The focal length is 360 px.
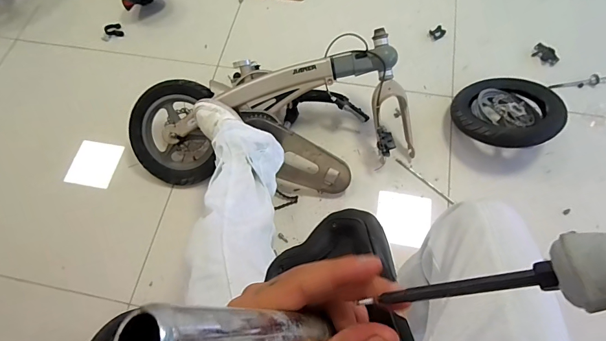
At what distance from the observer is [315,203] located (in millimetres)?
1028

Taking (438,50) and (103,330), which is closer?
(103,330)

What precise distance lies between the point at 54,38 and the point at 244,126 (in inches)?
39.13

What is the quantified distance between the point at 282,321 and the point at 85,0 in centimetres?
170.4

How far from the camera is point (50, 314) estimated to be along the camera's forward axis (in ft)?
4.473

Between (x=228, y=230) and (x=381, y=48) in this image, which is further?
(x=381, y=48)

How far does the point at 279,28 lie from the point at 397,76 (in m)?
0.473

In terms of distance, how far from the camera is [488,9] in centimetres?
129.1

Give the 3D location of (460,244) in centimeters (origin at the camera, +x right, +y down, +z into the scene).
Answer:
(21.6, 10.1, 49.6)

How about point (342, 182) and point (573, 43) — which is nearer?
point (342, 182)

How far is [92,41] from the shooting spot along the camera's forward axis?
1334mm

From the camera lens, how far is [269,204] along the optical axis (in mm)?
680

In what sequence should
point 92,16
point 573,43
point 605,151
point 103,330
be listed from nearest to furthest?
point 103,330 < point 605,151 < point 573,43 < point 92,16

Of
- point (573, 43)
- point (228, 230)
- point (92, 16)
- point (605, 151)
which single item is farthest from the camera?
point (92, 16)

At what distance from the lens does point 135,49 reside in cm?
131.8

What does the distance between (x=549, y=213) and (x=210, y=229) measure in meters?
0.954

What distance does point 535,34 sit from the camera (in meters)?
1.220

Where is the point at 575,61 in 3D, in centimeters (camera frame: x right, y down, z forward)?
(88.6, -35.5, 117.1)

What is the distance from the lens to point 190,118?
0.998 m

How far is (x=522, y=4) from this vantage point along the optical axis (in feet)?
4.195

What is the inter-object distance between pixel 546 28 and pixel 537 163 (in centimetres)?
51.1

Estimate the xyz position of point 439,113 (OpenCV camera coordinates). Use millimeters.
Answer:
(425, -177, 1122)

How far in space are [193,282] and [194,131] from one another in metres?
0.662
